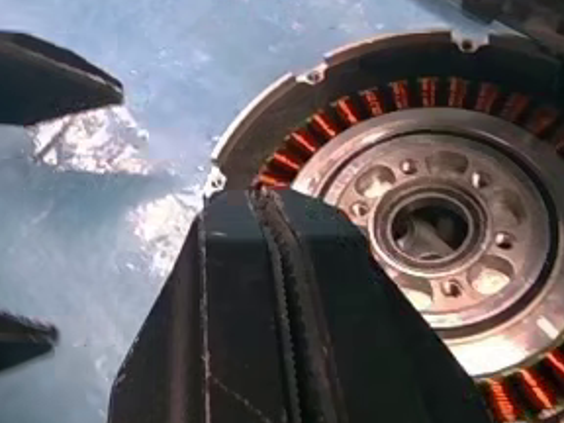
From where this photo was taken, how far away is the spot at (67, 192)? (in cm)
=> 21.8 centimeters from the camera.
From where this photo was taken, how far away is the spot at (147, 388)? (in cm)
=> 6.7 centimeters from the camera.
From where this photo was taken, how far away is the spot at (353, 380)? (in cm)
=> 6.6 centimeters from the camera.
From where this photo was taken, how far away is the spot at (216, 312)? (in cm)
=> 7.0 centimeters from the camera.
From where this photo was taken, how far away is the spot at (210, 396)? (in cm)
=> 6.3 centimeters from the camera.
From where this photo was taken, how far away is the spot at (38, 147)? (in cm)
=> 22.9 centimeters from the camera.
